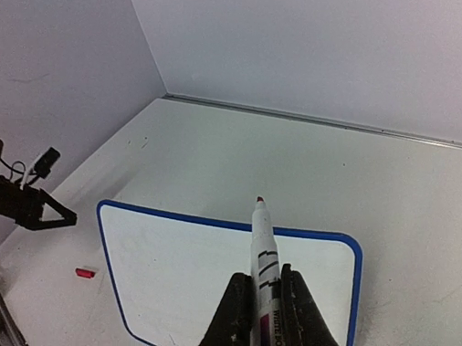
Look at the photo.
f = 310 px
For the fingertips to meet the white plastic marker, what sideways, vertical and forward/back shift is required? Measure in centimeters. Just the number. Use signs: + is right and down and forward.

[-0.2, -0.7, -0.1]

how far ahead along the gripper direction is the whiteboard located at (173, 263)
Measure in centimeters. Just the number.

14.0

Does the whiteboard located at (173, 263) appear on the left or right relative to the tool tip?

left

